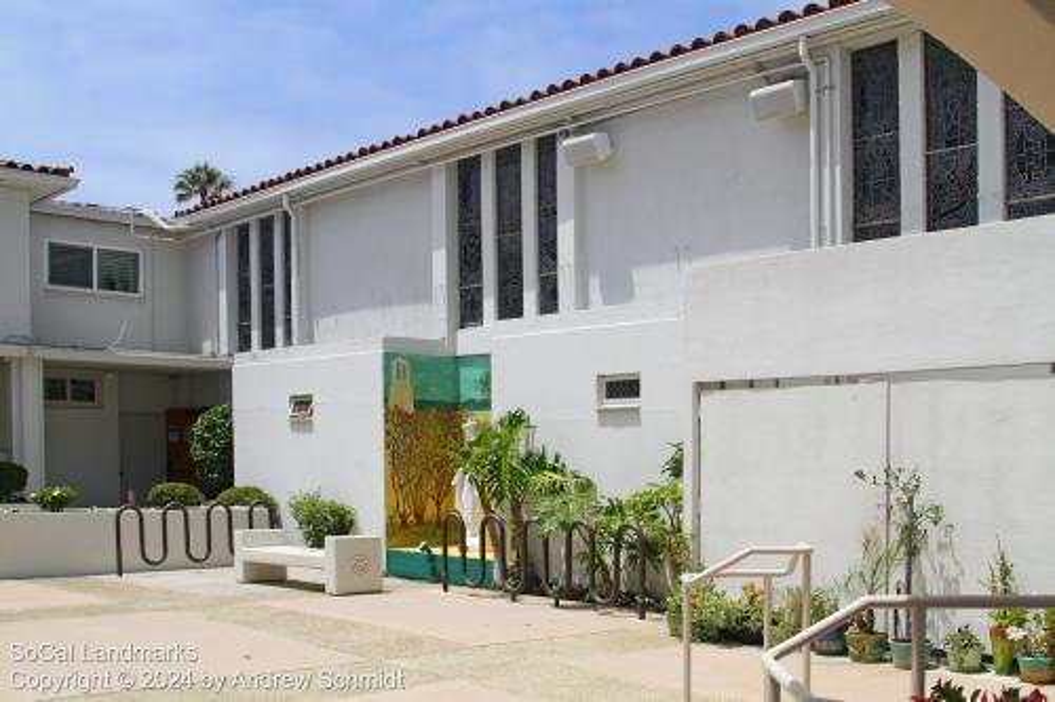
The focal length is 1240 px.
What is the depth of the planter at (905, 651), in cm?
914.1
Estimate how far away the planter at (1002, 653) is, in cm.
868.0
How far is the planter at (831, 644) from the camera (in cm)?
978.9
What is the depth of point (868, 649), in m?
9.430
